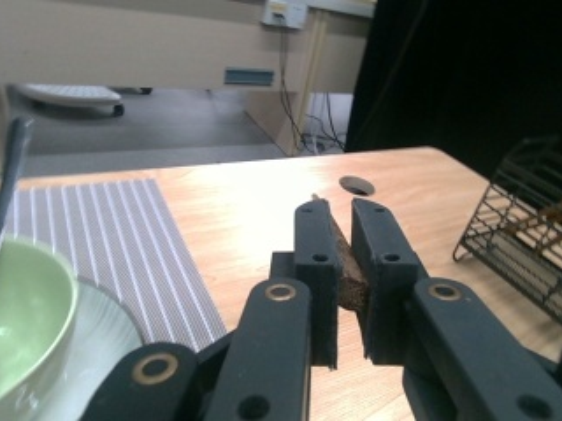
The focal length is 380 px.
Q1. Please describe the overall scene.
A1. A black two-fingered gripper holds a brown, rough-textured object above a light wooden table. A green bowl, a plate and a striped placemat are on the left, and a dark wire rack stands on the right. Behind the table are a grey floor, a pale partition, some cables and a dark curtain-like area.

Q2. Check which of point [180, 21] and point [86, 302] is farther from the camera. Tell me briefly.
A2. As for point [180, 21] and point [86, 302], the farther away is point [180, 21].

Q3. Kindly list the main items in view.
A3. Gripper, brown object, green bowl, plate, striped mat, wire rack, table, cables

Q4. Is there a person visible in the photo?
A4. No, there is no person visible in the photo.

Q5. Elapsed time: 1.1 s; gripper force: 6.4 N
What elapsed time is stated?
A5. The stated elapsed time is 1.1 s.

